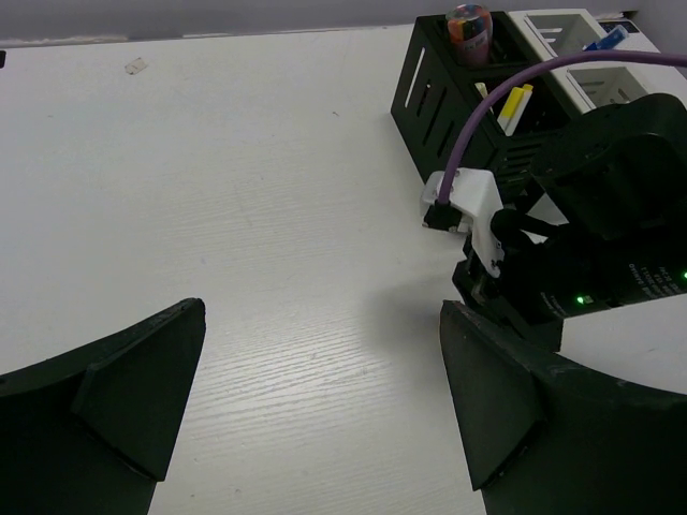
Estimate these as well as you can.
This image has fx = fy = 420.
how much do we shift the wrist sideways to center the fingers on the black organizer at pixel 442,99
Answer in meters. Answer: To line the gripper up with the black organizer at pixel 442,99, it needs to move 0.112 meters to the right.
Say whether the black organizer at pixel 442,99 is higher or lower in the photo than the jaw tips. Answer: In the photo, the black organizer at pixel 442,99 appears higher than the jaw tips.
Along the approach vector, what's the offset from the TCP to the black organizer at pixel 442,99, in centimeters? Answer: The forward offset of the black organizer at pixel 442,99 from the gripper's fingertips along the gripper's axis is 31.7 centimeters.
